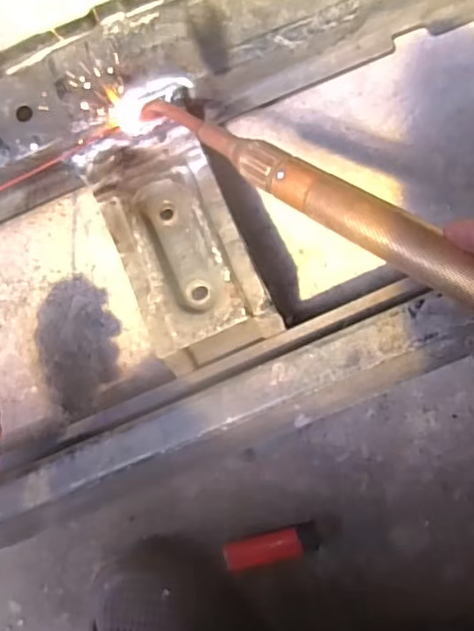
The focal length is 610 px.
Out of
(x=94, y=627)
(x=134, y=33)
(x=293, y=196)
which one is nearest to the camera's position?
(x=293, y=196)

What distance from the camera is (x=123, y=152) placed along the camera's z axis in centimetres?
45.5

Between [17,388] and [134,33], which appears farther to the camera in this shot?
[17,388]

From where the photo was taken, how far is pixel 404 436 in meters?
0.526

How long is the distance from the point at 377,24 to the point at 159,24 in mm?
174

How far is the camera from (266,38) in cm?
44.7

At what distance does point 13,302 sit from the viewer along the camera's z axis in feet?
1.822

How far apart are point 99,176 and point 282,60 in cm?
16.9

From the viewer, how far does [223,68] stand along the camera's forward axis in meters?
0.454

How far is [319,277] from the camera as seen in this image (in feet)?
1.738

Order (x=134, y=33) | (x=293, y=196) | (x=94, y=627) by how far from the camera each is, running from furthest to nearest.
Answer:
(x=94, y=627)
(x=134, y=33)
(x=293, y=196)

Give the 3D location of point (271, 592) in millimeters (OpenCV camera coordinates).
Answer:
(28, 234, 523)

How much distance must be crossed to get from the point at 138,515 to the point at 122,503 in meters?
0.019

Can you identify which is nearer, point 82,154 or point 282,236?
point 82,154

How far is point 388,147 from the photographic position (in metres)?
0.523

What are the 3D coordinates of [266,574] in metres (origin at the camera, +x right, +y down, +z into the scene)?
(0.025, 0.219, 0.522)

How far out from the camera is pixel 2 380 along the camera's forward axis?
0.552 metres

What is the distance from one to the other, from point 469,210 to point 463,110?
3.37 inches

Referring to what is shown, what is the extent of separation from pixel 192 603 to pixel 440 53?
507 mm

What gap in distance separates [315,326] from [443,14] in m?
0.284

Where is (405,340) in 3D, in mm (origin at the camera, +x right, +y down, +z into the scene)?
(117, 17, 429)

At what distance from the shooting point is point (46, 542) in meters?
0.553

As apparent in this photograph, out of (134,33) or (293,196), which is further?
(134,33)
